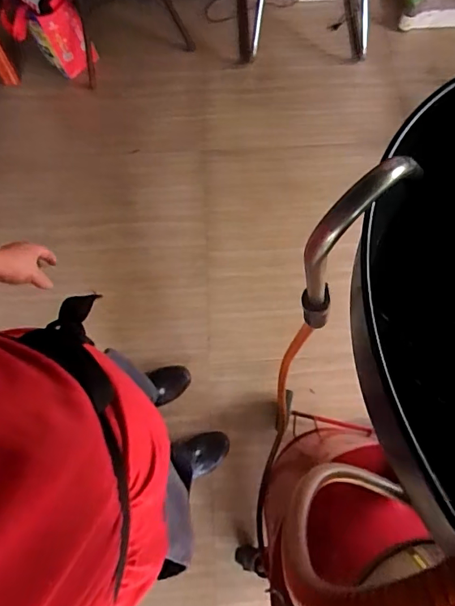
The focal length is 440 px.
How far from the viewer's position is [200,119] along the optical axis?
169.3 cm

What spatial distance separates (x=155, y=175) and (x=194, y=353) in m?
0.687

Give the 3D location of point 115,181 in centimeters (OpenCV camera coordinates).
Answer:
(-42.8, -47.4, 169.3)

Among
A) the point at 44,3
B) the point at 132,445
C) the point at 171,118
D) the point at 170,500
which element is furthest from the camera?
the point at 171,118

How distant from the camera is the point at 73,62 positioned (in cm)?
159.4

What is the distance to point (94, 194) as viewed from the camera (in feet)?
5.527

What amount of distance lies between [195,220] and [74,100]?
0.701m

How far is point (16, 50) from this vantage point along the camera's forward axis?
165.2 centimetres

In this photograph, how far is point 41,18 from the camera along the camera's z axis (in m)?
1.380

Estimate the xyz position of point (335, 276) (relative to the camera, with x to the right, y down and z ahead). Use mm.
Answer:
(374, -97, 1507)

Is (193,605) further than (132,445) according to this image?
Yes

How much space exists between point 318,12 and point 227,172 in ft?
2.836

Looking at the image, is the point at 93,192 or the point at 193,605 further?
the point at 93,192

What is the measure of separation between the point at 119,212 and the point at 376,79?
119.2 cm

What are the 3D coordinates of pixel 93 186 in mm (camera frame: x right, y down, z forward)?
(-512, -452, 1699)

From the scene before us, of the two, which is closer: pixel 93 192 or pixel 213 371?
pixel 213 371

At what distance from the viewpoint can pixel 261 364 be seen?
146.4 cm

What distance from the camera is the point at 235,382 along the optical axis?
4.839 ft

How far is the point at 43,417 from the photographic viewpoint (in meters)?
0.381

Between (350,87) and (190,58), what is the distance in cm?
67.6

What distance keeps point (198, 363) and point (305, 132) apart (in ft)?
3.150

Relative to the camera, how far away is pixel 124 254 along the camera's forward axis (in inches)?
62.67

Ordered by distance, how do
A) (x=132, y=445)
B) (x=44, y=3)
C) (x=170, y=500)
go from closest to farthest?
(x=132, y=445) → (x=170, y=500) → (x=44, y=3)
